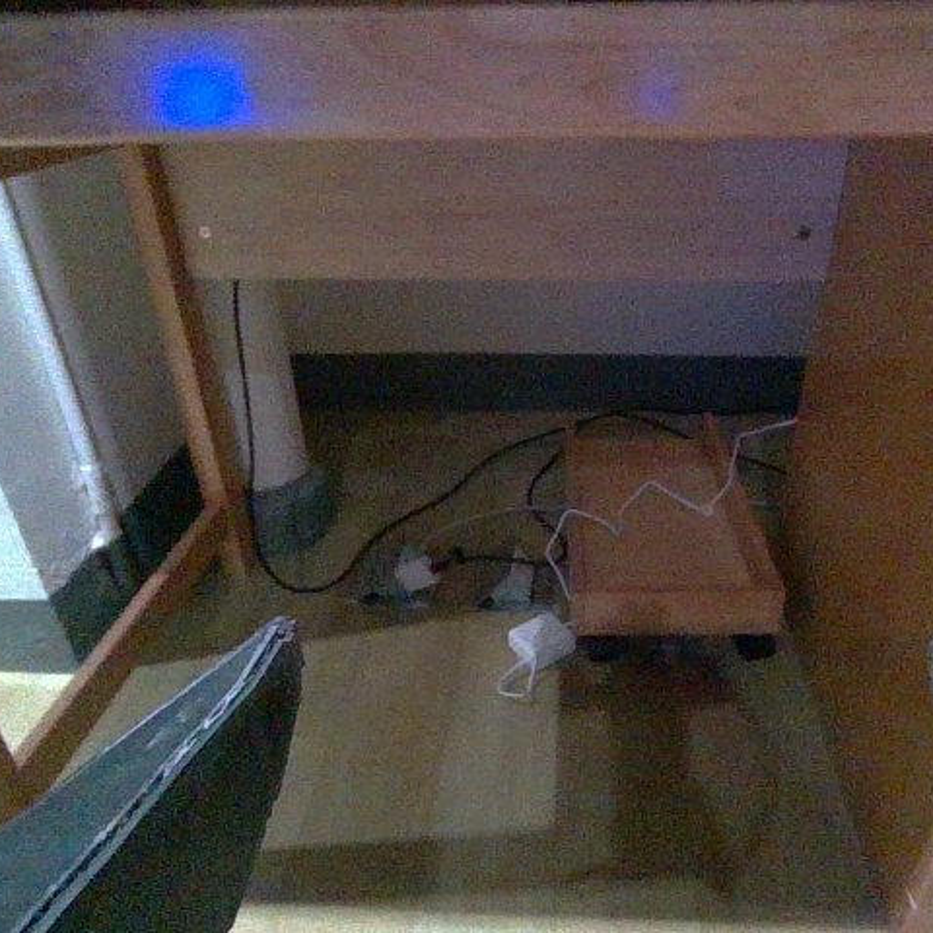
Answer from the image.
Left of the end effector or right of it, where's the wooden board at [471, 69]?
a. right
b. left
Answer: b. left
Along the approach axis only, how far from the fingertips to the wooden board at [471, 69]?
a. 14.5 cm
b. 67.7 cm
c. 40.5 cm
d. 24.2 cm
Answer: d. 24.2 cm
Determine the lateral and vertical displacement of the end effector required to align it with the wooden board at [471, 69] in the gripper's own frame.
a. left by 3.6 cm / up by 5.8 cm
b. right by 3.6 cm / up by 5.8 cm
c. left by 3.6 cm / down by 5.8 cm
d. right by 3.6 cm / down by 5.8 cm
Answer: a. left by 3.6 cm / up by 5.8 cm
